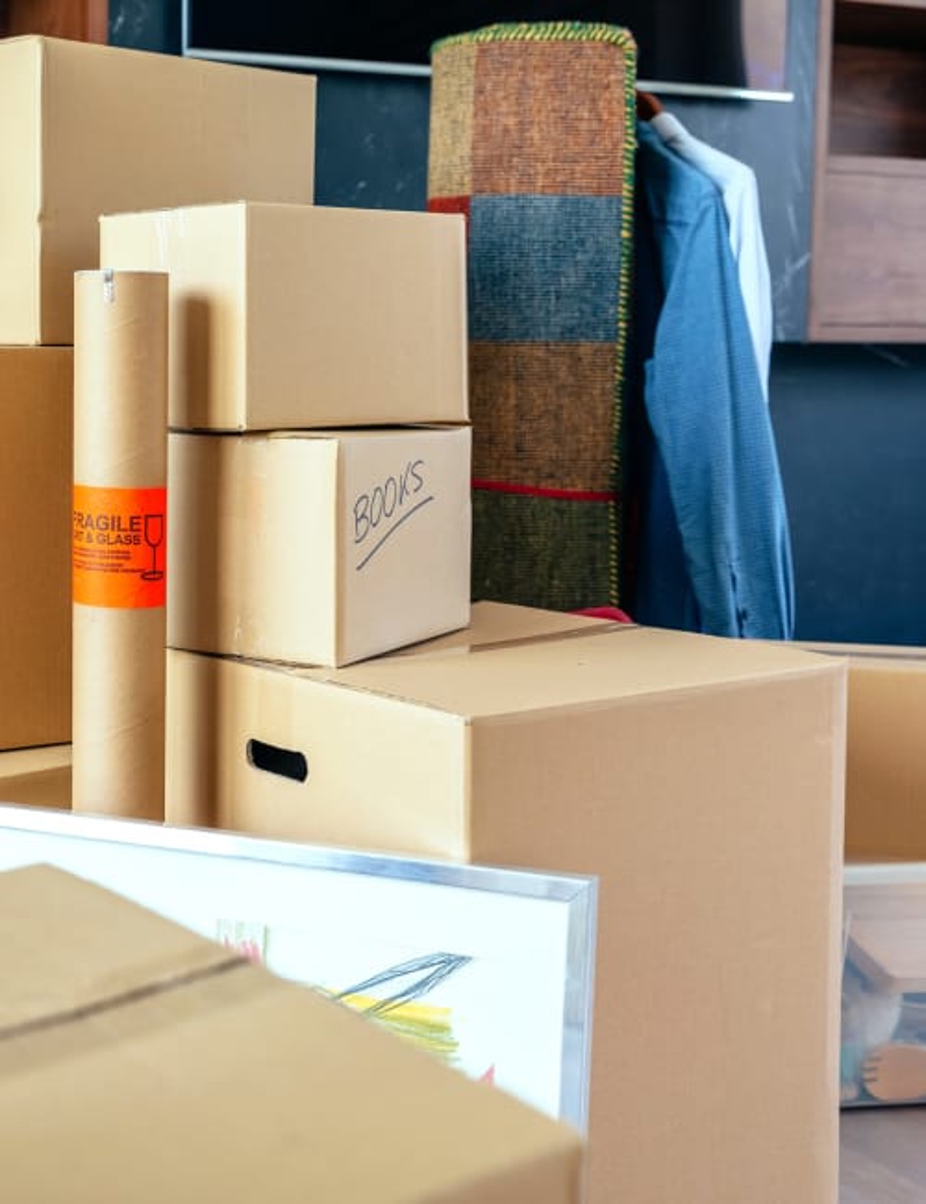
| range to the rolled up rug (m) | 3.71 |
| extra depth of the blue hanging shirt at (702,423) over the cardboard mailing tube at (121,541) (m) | 0.90 |
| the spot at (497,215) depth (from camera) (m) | 3.73 |
